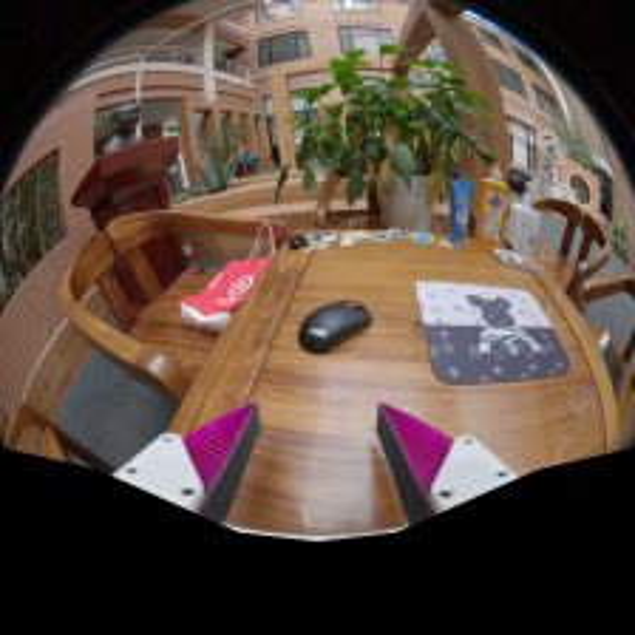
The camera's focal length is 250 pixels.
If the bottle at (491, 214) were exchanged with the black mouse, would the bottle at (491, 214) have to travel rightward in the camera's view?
no
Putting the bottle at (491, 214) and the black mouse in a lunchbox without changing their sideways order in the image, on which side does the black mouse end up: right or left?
left
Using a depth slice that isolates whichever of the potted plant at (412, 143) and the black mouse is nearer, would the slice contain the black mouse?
yes
